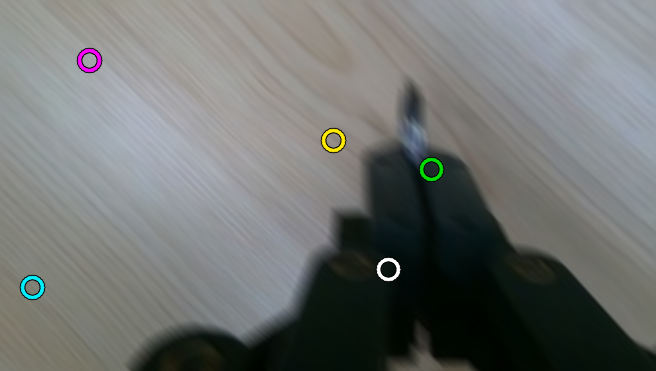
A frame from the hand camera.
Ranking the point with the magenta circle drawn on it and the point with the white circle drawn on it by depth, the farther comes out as the point with the magenta circle drawn on it.
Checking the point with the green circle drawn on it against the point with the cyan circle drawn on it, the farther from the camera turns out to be the point with the cyan circle drawn on it.
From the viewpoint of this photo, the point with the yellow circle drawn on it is 13.0 centimeters away.
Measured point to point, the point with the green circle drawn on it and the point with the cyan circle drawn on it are 11.6 centimeters apart.
